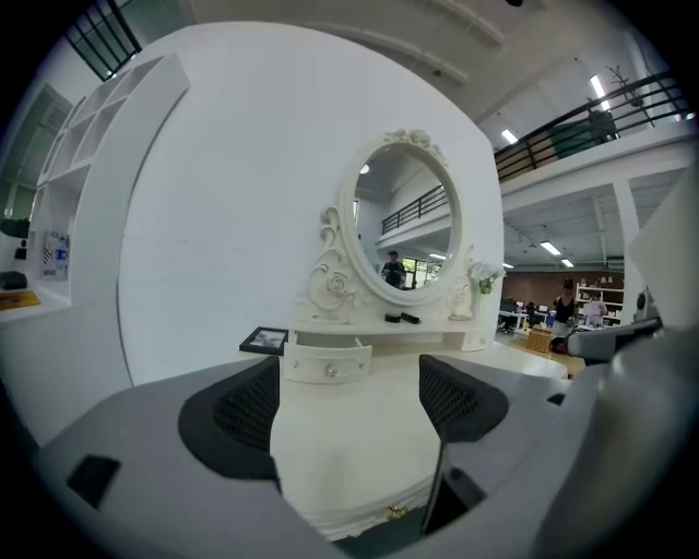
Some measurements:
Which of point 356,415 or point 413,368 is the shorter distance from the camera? point 356,415
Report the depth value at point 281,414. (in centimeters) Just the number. 18.9
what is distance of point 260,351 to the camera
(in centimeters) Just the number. 35.4
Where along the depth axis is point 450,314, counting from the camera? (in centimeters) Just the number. 60.2
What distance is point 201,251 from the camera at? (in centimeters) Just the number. 43.0
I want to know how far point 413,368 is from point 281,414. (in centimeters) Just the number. 32.4
